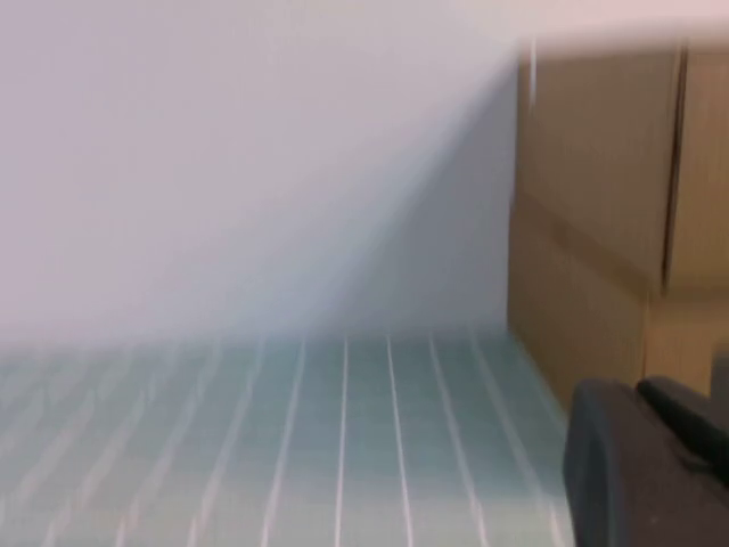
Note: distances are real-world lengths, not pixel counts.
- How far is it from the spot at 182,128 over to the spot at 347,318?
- The distance is about 10.0 inches.
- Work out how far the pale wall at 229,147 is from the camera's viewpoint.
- It's about 26.7 inches away.
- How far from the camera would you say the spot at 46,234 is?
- I'd say 27.7 inches.
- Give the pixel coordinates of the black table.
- I can't tell, because I don't see any black table.
